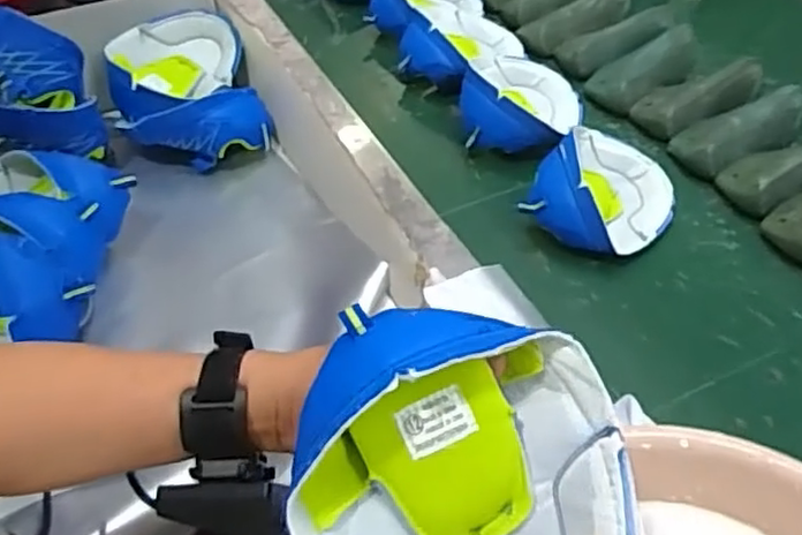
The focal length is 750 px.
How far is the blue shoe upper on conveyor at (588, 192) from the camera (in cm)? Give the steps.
Endpoints: (539, 166), (666, 230)
Real size ≈ 15.7 cm
Apparent size = √((666 - 539)² + (230 - 166)²) = 142 px
Depth = focal length × real size / apparent size = 750 × 15.7 / 142 = 82.9 cm
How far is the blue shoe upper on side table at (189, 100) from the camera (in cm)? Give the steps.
Endpoints: (152, 19), (212, 171)
Real size ≈ 20.0 cm
Apparent size = √((212 - 152)² + (171 - 19)²) = 163 px
Depth = focal length × real size / apparent size = 750 × 20.0 / 163 = 92.0 cm
